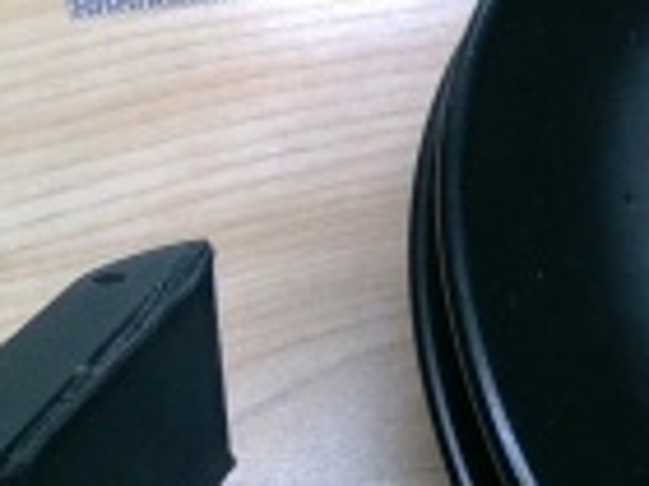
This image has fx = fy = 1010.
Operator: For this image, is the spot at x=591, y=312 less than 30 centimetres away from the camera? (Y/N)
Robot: Y
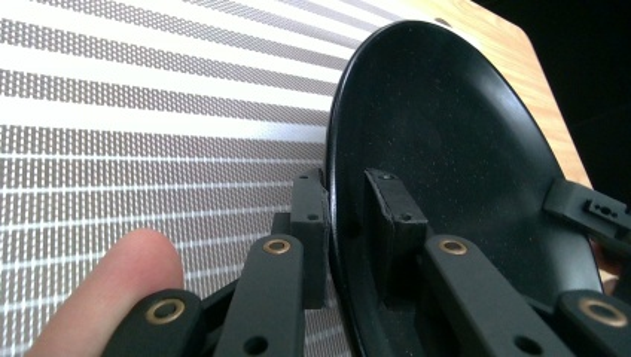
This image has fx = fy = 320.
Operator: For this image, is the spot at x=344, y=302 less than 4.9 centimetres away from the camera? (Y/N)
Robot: N
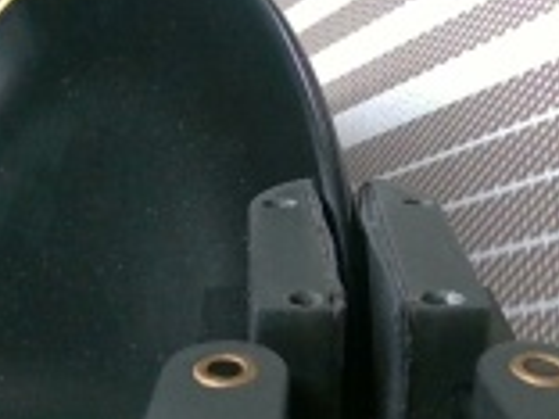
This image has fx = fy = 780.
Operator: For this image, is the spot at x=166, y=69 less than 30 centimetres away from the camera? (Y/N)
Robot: Y
